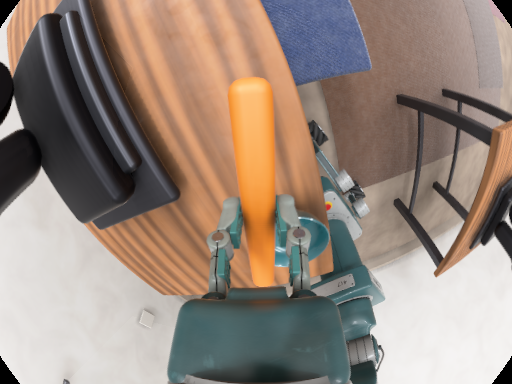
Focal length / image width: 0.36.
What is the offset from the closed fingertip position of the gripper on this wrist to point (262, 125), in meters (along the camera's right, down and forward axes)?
(0.001, -0.046, -0.038)

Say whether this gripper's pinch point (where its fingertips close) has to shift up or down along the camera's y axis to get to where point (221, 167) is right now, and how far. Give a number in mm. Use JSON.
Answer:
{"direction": "up", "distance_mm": 53}

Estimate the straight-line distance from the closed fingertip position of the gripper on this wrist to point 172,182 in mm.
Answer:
190

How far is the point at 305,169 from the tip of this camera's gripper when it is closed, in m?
0.19

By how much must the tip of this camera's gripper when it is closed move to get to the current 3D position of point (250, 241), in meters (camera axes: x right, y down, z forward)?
(-0.006, 0.020, 0.007)

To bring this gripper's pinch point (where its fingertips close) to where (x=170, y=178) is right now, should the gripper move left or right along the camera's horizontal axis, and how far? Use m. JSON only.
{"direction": "left", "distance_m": 0.130}

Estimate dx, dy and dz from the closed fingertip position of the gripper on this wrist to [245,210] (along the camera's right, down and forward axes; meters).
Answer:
(-0.008, -0.004, -0.008)

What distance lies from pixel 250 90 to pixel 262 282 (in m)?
0.16

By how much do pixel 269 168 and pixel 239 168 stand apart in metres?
0.02

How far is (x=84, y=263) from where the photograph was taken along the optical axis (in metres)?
1.03

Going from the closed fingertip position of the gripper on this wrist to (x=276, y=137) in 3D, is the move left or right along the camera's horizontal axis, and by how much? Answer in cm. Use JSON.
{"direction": "right", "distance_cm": 2.8}

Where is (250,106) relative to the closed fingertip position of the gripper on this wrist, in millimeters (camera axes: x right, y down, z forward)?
(-4, -53, -44)

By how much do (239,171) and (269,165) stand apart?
0.02 metres

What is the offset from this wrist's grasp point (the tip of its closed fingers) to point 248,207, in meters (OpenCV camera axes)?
(-0.006, -0.006, -0.011)

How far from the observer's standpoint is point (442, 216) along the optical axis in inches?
56.22

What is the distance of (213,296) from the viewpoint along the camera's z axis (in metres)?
0.06

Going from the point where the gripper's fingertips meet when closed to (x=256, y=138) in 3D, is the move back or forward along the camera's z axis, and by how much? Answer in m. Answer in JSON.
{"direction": "back", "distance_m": 0.035}

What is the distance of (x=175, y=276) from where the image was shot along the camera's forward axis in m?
0.49

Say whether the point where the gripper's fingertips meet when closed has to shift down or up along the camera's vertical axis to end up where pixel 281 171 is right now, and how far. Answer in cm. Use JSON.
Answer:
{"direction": "up", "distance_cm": 4.7}

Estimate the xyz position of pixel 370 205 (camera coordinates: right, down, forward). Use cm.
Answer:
(93.9, 11.1, 129.9)
